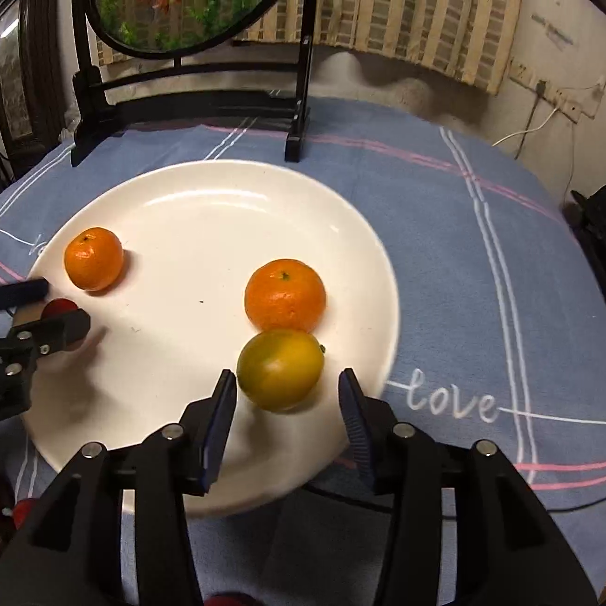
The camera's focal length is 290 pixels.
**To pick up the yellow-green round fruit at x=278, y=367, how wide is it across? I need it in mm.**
35 millimeters

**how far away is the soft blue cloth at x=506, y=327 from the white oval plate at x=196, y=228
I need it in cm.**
25.2 centimeters

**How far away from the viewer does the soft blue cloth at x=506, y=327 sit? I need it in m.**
0.171 meters

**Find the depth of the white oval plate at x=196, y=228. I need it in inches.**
8.2 inches

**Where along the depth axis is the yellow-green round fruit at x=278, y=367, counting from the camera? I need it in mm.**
117 millimeters

